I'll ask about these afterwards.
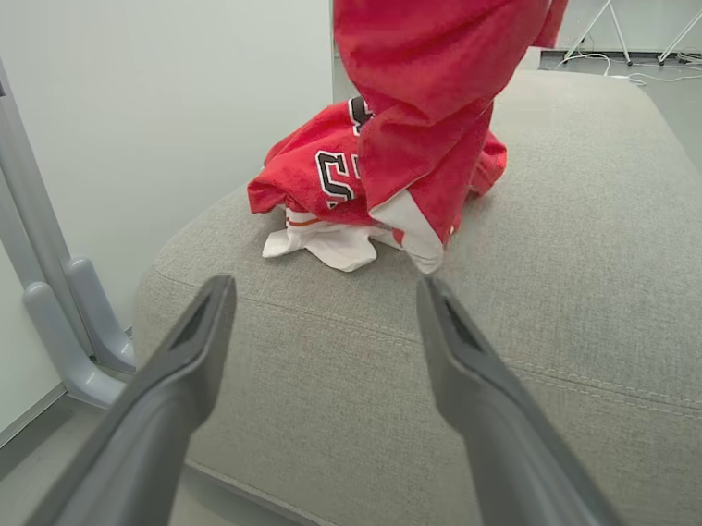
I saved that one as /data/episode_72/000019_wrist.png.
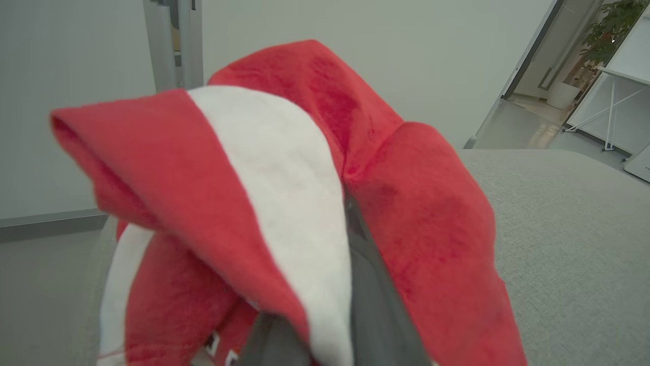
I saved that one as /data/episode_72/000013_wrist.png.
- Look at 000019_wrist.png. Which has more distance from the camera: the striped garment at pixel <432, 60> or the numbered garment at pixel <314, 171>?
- the numbered garment
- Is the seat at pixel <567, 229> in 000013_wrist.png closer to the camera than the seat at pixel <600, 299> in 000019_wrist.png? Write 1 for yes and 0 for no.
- 1
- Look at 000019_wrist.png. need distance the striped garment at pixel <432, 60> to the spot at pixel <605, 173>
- 0.334 metres
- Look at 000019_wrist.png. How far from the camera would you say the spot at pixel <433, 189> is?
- 0.280 metres
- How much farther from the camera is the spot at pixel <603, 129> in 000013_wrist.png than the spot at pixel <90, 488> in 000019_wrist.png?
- 2.278 metres
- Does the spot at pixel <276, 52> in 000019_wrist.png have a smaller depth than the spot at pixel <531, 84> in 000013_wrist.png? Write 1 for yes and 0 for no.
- 1
